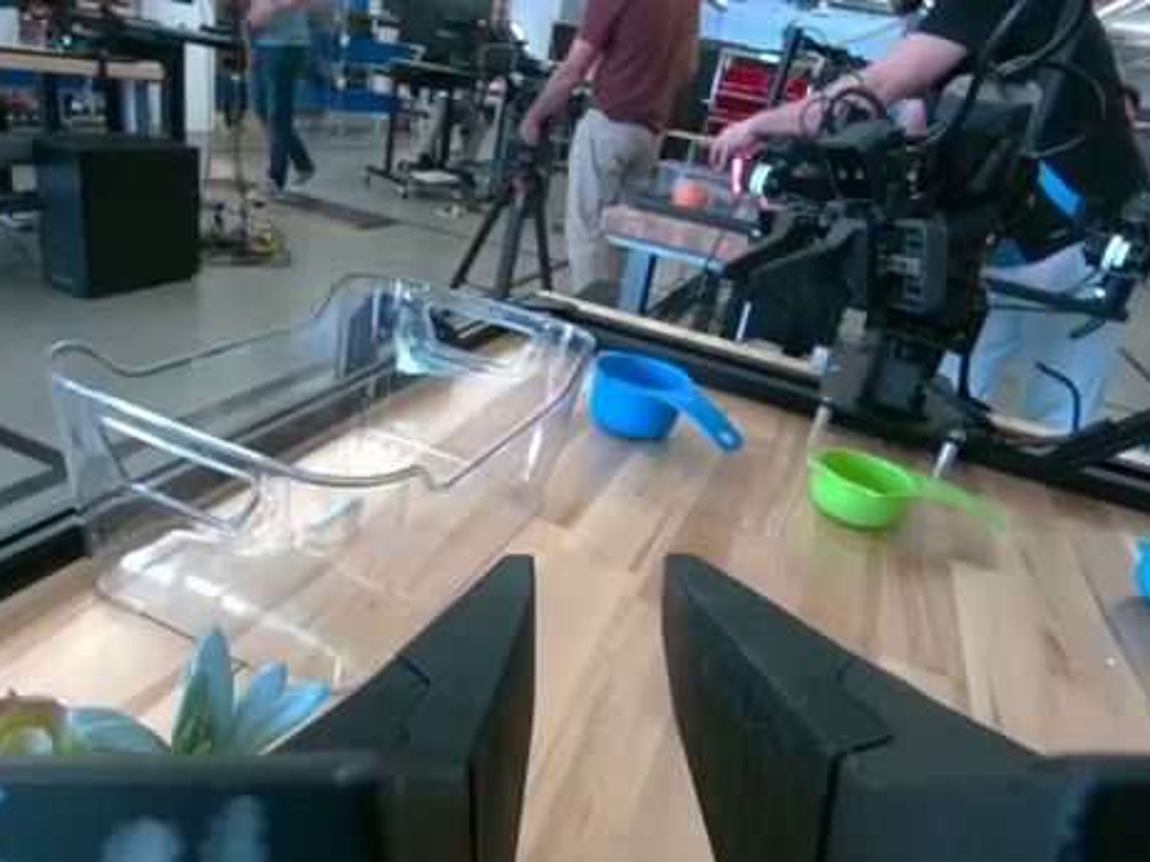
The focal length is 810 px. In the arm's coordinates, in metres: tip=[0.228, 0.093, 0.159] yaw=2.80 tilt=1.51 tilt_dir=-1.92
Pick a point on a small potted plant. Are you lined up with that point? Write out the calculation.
Small potted plant: at (108, 731)
Spot straight below the gripper: below the picture
Offset right in the picture ≈ -0.093 m
Offset up in the picture ≈ 0.043 m
Picture right, in the arm's axes = (cos(yaw), sin(yaw)) = (cos(2.80), sin(2.80)) = (-0.942, 0.335)
Picture up, in the arm's axes = (-sin(yaw), cos(yaw)) = (-0.335, -0.942)
Move = offset right × picture right + offset up × picture up = -0.093 × (-0.942, 0.335) + 0.043 × (-0.335, -0.942) = (0.073, -0.072) m
Goal = tip + move = (0.228, 0.093) + (0.073, -0.072) = (0.301, 0.021) m
Length of the move = √(0.073² + (-0.072)²) = 0.103 m
Lined up (within 0.02 m)? 0.103 ≥ 0.02, so no
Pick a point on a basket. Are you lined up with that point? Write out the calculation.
Basket: at (331, 448)
Spot straight below the gripper: below the picture
Offset right in the picture ≈ -0.121 m
Offset up in the picture ≈ 0.391 m
Picture right, in the arm's axes = (cos(yaw), sin(yaw)) = (cos(2.80), sin(2.80)) = (-0.942, 0.335)
Picture up, in the arm's axes = (-sin(yaw), cos(yaw)) = (-0.335, -0.942)
Move = offset right × picture right + offset up × picture up = -0.121 × (-0.942, 0.335) + 0.391 × (-0.335, -0.942) = (-0.017, -0.409) m
Goal = tip + move = (0.228, 0.093) + (-0.017, -0.409) = (0.211, -0.316) m
Length of the move = √((-0.017)² + (-0.409)²) = 0.409 m
Lined up (within 0.02 m)? 0.409 ≥ 0.02, so no
